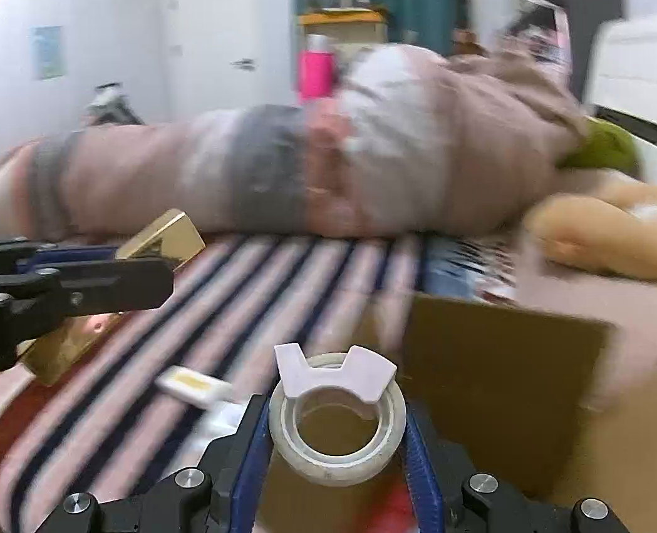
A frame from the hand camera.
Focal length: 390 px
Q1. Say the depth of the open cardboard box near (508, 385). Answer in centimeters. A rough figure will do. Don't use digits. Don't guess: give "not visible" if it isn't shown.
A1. twenty-two centimetres

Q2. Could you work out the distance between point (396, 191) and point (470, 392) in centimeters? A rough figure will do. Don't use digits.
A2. forty-five centimetres

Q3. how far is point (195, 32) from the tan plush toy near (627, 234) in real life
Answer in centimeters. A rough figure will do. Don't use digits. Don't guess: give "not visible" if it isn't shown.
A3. three hundred sixty-six centimetres

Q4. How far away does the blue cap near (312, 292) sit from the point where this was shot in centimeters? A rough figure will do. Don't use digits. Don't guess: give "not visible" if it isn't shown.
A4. not visible

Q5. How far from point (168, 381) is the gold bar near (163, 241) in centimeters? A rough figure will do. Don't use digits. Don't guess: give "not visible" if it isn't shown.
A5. twenty-nine centimetres

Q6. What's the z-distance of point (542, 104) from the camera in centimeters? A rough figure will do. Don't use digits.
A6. fifty-eight centimetres

